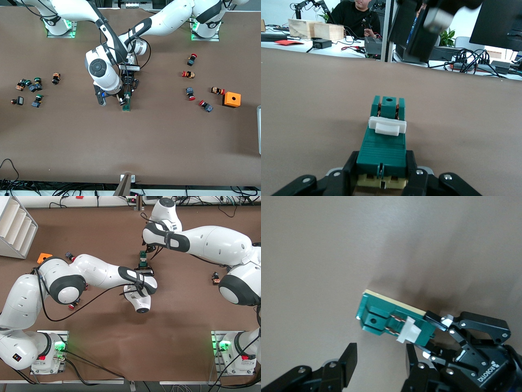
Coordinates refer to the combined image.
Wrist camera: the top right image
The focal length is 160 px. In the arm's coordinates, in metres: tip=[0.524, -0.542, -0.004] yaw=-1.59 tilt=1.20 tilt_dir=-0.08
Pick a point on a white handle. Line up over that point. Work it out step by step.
White handle: at (386, 126)
Going straight down, the gripper lands at: (382, 159)
Error right in the image: about 0.000 m
Error up in the image: about 0.005 m
Image right, in the arm's axes = (cos(yaw), sin(yaw)) = (cos(-1.59), sin(-1.59)) = (-0.019, -1.000)
Image up, in the arm's axes = (-sin(yaw), cos(yaw)) = (1.000, -0.019)
Move = error right * image right + error up * image up = 0.000 * (-0.019, -1.000) + 0.005 * (1.000, -0.019) = (0.005, 0.000) m
New position = tip + move = (0.524, -0.542) + (0.005, 0.000) = (0.529, -0.542) m
Length of the move = sqrt(0.005^2 + 0.000^2) = 0.005 m
Lined up already (within 0.02 m)? 0.005 < 0.02, so yes
